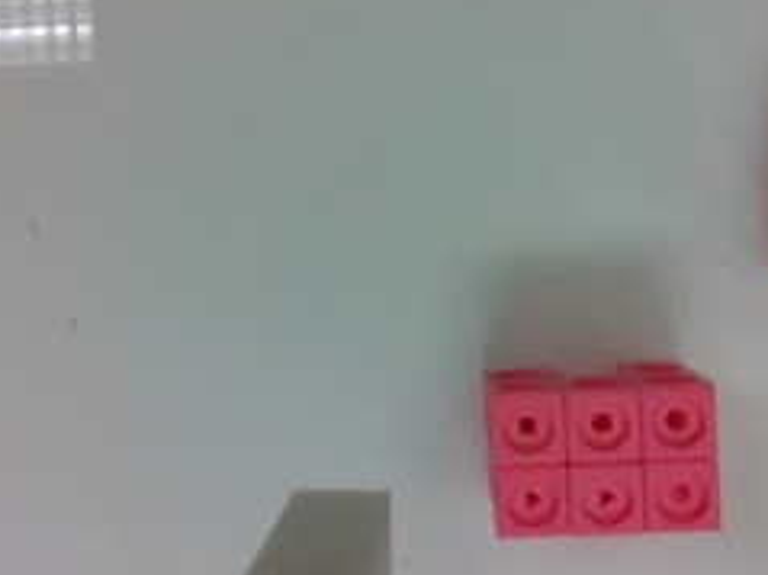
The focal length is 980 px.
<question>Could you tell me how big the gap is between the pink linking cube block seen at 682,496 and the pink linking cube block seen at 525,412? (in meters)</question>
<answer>0.022 m</answer>
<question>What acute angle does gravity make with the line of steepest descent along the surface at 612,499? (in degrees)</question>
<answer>84°</answer>
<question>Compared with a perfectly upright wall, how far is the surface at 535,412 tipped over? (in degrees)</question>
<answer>74°</answer>
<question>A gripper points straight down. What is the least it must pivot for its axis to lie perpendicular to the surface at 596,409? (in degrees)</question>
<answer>19°</answer>
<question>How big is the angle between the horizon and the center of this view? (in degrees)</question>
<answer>84°</answer>
